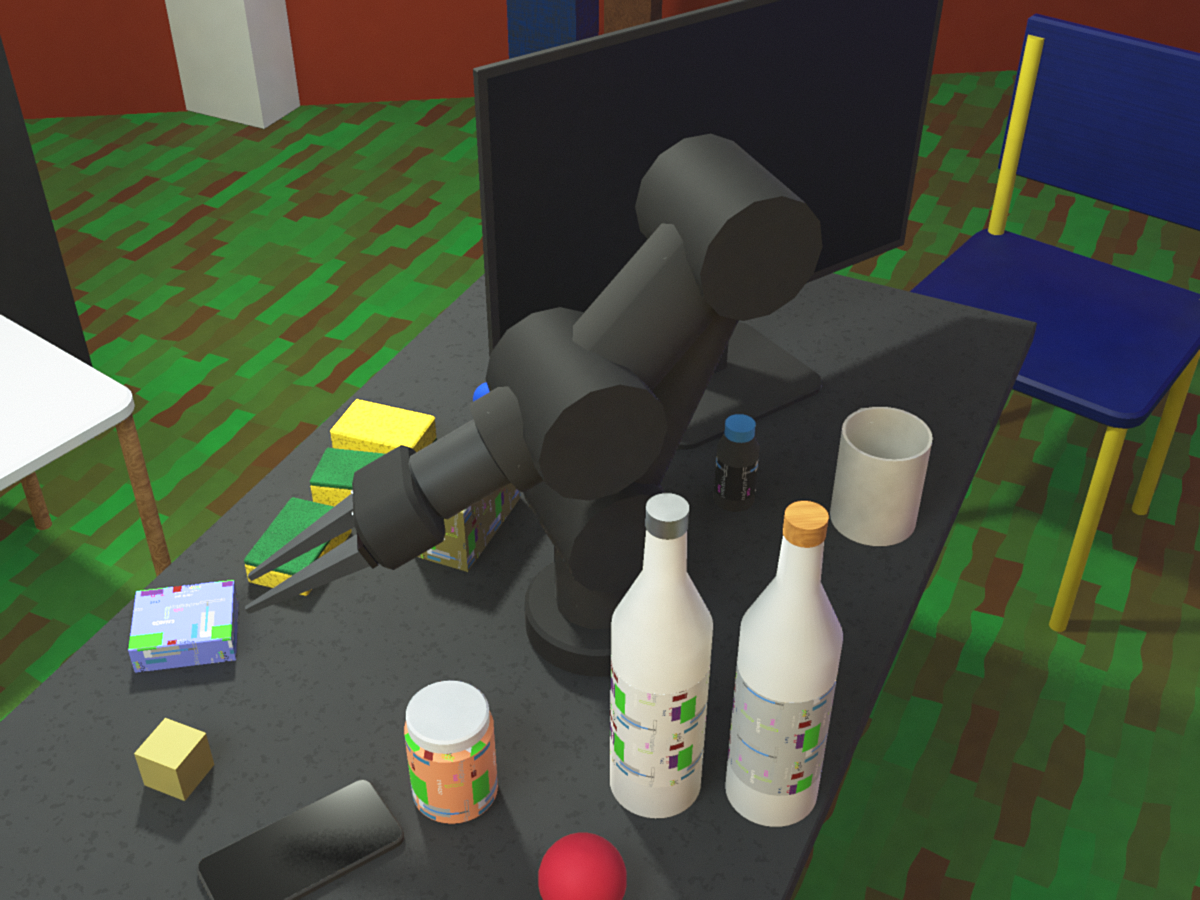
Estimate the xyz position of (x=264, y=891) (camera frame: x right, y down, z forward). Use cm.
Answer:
(-25.7, 33.8, 104.1)

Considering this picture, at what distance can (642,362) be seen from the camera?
102.1 centimetres

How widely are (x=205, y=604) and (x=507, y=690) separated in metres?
0.293

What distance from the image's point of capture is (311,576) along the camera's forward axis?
1.035 meters

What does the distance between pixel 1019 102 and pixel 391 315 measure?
143.9 centimetres

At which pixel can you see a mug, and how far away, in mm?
(876, 484), 1314 mm

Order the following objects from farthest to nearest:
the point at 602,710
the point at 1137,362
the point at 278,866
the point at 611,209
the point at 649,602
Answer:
1. the point at 1137,362
2. the point at 611,209
3. the point at 602,710
4. the point at 278,866
5. the point at 649,602

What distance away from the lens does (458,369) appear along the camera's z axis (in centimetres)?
160.0

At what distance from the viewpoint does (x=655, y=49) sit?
1265mm

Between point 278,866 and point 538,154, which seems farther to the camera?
point 538,154

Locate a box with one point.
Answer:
[184, 626]

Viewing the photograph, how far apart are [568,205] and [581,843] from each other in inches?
23.76

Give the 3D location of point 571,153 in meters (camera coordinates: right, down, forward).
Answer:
(-0.027, -0.277, 1.272)

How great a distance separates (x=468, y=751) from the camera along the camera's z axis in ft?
3.444

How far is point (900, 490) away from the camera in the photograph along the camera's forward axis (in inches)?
51.90

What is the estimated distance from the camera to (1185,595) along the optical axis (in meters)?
2.368

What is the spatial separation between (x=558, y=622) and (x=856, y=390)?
52.8 centimetres

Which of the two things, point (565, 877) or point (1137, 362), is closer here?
point (565, 877)

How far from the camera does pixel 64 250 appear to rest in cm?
328.3
